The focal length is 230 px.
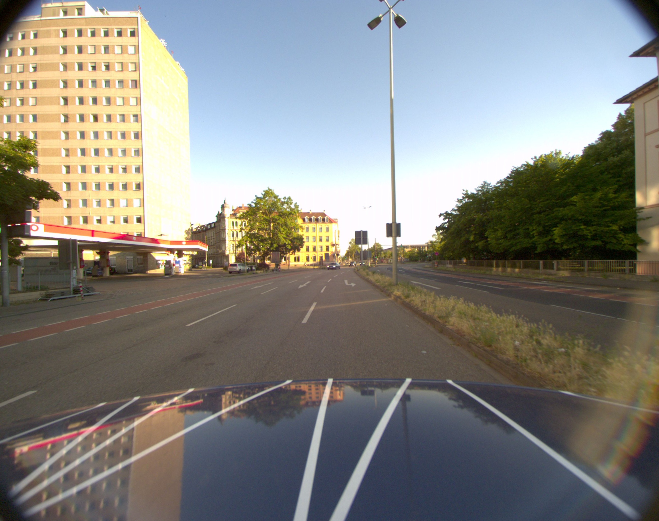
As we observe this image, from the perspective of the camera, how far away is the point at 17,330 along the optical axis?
6.98m

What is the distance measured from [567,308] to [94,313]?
17.0 meters

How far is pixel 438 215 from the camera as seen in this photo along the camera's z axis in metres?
37.5

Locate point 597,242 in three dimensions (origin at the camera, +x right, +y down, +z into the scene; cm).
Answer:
(2016, -157, 1750)

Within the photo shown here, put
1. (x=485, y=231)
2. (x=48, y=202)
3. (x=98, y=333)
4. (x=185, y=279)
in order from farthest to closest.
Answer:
(x=485, y=231)
(x=185, y=279)
(x=48, y=202)
(x=98, y=333)

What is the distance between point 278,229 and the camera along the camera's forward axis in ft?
168

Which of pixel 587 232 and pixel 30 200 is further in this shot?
pixel 587 232

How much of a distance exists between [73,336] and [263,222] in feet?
128

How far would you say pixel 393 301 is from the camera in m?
8.86

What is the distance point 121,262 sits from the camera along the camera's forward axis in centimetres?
3809

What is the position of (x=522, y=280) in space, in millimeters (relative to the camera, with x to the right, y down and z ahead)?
(14706, 1328, 17723)

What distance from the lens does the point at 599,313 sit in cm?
675

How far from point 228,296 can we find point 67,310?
20.7 ft

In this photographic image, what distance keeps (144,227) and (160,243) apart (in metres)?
15.7

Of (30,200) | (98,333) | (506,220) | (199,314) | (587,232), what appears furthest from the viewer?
(506,220)

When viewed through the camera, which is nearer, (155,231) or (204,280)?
(204,280)

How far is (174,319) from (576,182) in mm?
30778

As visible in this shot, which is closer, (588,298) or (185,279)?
(588,298)

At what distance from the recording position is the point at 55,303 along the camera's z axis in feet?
37.5

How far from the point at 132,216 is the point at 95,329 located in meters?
41.7

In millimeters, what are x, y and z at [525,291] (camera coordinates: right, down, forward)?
(9656, 1413, 11461)

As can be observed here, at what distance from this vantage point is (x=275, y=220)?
47844 mm

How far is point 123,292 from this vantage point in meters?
14.8
